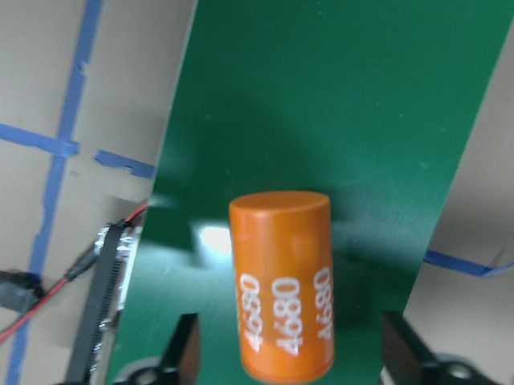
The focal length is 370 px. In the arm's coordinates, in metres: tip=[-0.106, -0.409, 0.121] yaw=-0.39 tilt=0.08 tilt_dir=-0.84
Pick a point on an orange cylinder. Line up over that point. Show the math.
Orange cylinder: at (279, 228)
Where the gripper would land: (286, 322)
Offset right in the picture ~ -0.003 m
Offset up in the picture ~ 0.043 m
Picture right, in the arm's axes = (cos(yaw), sin(yaw)) = (cos(-0.39), sin(-0.39)) = (0.925, -0.380)
Picture up, in the arm's axes = (-sin(yaw), cos(yaw)) = (0.380, 0.925)
Move = offset right * picture right + offset up * picture up = -0.003 * (0.925, -0.380) + 0.043 * (0.380, 0.925) = (0.014, 0.041) m
Goal = tip + move = (-0.106, -0.409) + (0.014, 0.041) = (-0.092, -0.368) m
Length of the move = sqrt(0.014**2 + 0.041**2) = 0.043 m
Lined up already (within 0.02 m)? 0.043 >= 0.02, so no
